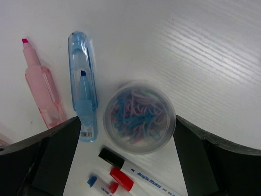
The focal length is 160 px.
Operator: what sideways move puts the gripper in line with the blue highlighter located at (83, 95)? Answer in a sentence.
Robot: Taken left-right from the claw, the blue highlighter located at (83, 95) is located 46 mm to the left.
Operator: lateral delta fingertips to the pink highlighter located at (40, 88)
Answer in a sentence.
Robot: The lateral shift required before the jaws line up with the pink highlighter located at (40, 88) is 94 mm to the left.
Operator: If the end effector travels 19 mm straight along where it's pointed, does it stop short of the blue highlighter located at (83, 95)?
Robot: yes
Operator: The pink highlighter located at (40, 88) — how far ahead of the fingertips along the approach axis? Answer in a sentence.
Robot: Depth-wise, along the approach, the pink highlighter located at (40, 88) lies in front of the fingers by 41 mm.
